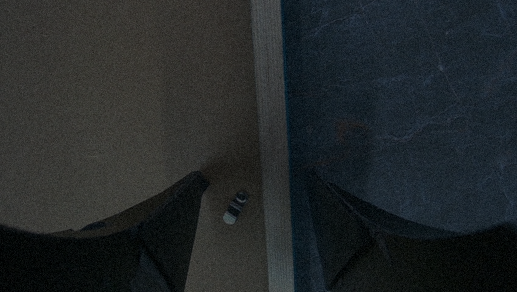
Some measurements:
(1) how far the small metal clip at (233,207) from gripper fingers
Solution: around 2.5 centimetres
